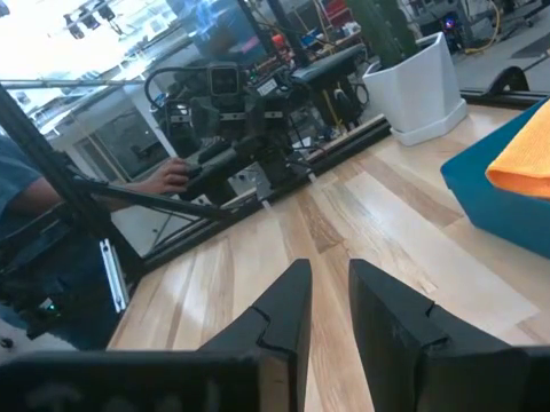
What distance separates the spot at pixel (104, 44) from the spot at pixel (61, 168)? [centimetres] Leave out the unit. 330.3
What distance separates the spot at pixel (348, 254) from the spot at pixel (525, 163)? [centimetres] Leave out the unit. 22.0
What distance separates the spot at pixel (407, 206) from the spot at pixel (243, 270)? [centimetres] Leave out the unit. 25.4
